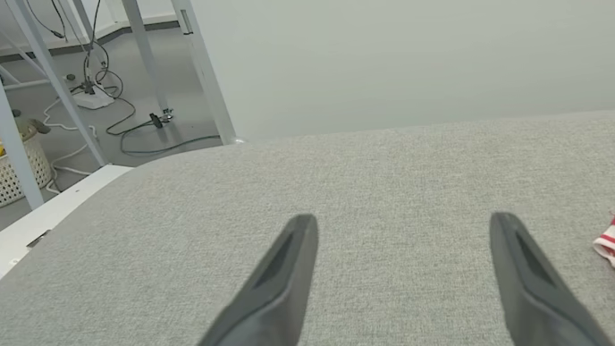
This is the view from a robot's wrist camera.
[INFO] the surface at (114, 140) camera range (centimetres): 164
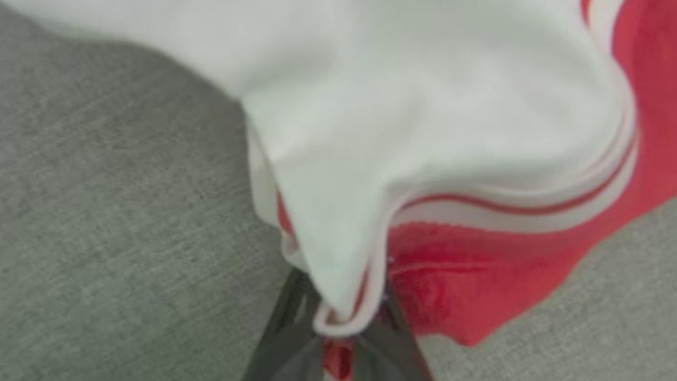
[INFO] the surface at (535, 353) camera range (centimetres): 12
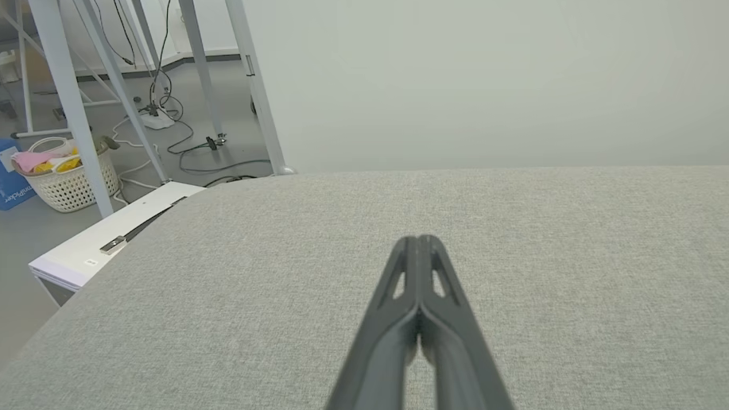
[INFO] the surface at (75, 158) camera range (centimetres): 130
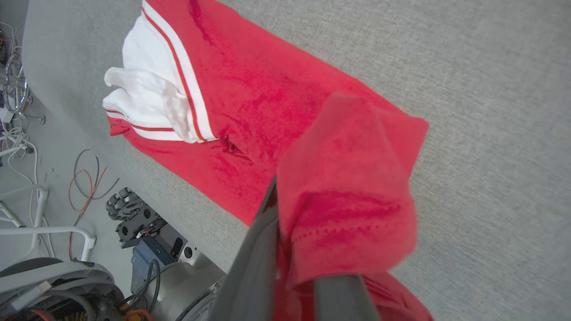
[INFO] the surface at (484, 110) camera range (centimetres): 13
